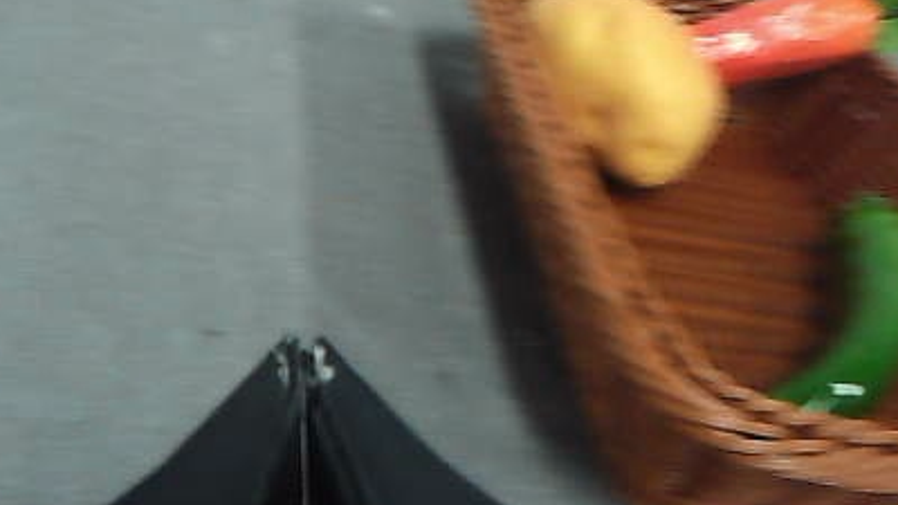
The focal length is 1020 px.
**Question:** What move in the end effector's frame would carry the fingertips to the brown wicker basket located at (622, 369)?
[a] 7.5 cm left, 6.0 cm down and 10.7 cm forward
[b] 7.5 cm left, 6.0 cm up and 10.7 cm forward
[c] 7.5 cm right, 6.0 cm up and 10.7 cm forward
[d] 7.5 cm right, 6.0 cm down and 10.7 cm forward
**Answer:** [d] 7.5 cm right, 6.0 cm down and 10.7 cm forward

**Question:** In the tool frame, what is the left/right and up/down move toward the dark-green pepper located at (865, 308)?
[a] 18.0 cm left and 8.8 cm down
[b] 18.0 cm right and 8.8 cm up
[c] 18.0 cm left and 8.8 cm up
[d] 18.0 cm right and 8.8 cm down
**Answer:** [d] 18.0 cm right and 8.8 cm down

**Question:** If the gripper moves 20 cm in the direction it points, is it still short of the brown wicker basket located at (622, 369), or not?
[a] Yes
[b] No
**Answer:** [b] No

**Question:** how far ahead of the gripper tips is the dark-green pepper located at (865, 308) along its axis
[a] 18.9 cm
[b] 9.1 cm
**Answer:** [a] 18.9 cm

